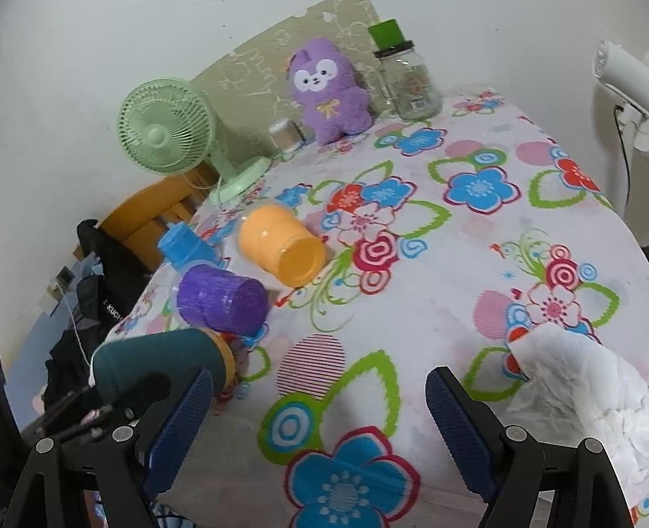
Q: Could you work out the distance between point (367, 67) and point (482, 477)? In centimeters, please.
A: 67.9
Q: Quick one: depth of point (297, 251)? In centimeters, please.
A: 27.3
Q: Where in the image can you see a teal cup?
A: (158, 362)
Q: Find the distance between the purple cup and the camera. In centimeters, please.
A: 25.5
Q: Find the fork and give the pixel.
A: Not found.
